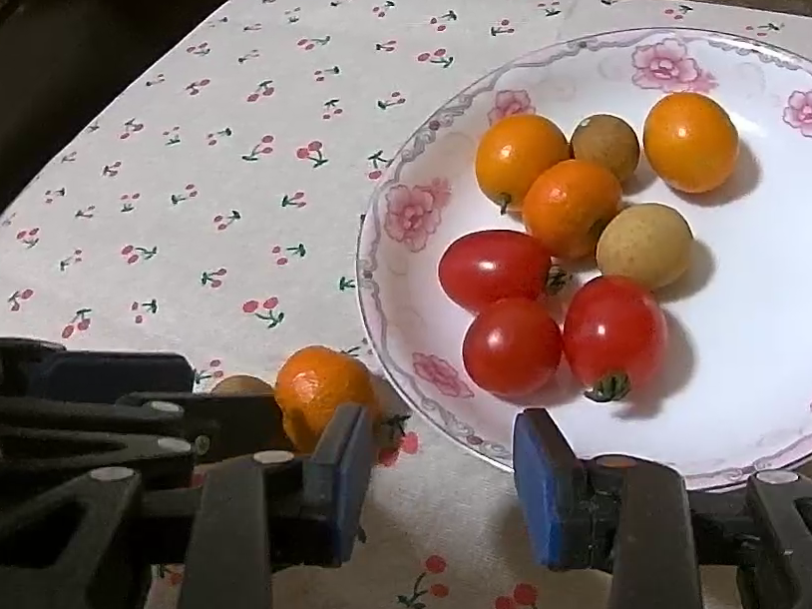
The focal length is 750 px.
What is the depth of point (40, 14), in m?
0.412
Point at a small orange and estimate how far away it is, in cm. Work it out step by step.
Pixel: (521, 146)
Opposite edges: (481, 188), (550, 120)
Span in the image = √((550 − 481)² + (188 − 120)²) = 97 px
Physical span ≈ 3.4 cm
Depth = focal length × physical span ÷ span in the image = 750 × 3.4 ÷ 97 = 26.3 cm
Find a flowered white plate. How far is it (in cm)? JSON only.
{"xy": [798, 316], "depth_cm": 21.2}
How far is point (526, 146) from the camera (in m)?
0.250
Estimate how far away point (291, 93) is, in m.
0.370
